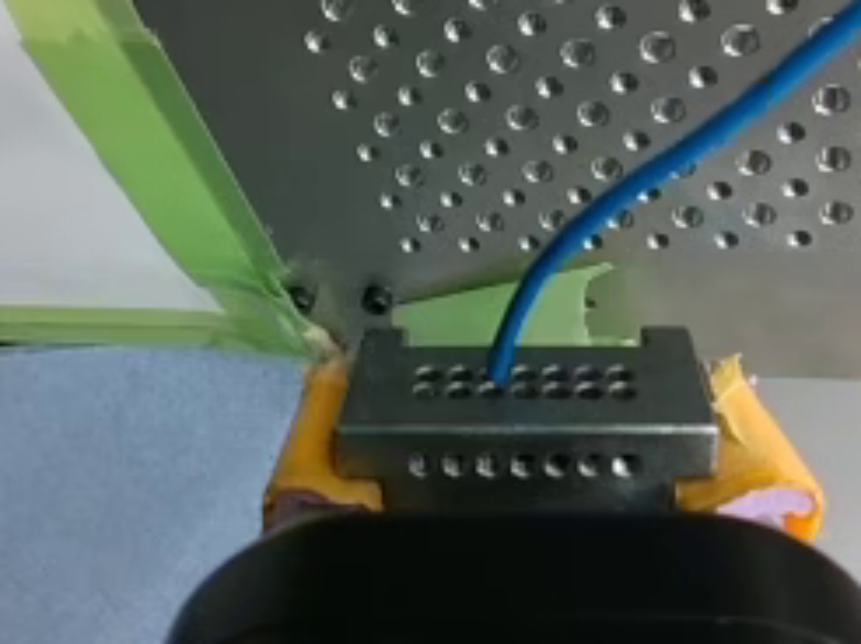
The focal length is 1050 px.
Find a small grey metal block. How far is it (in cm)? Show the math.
Pixel: (579, 439)
Edge pixels: (341, 420), (712, 420)
Span in the image = 712 - 341 = 371 px
Actual span ≈ 3.9 cm
Depth = focal length · actual span / span in the image = 1050 · 3.9 / 371 = 11.0 cm
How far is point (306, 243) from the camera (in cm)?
35.8
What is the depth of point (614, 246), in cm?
32.9
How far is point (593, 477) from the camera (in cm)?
11.0
